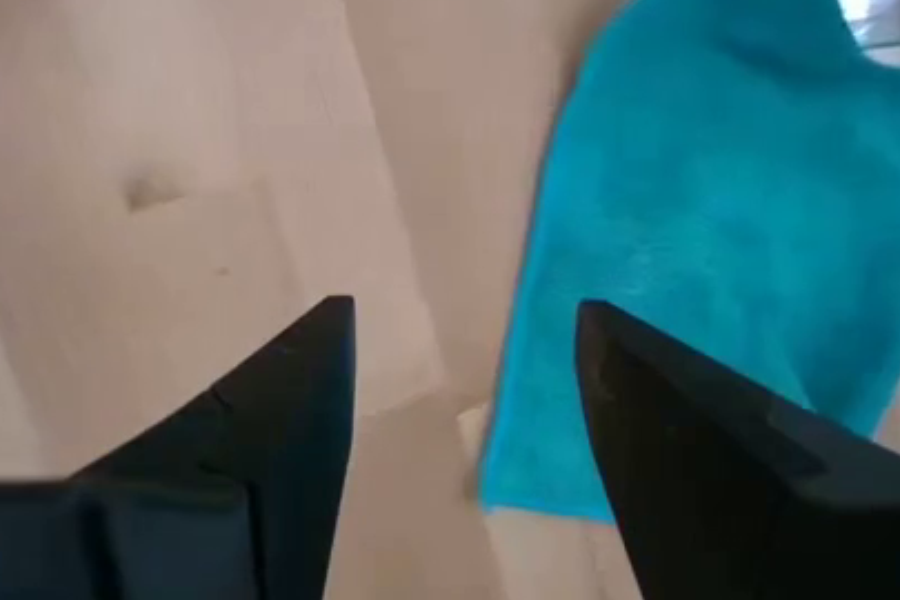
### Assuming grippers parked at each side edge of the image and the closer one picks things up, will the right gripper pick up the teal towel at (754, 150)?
Yes

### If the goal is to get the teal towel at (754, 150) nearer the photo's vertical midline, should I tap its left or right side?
Right

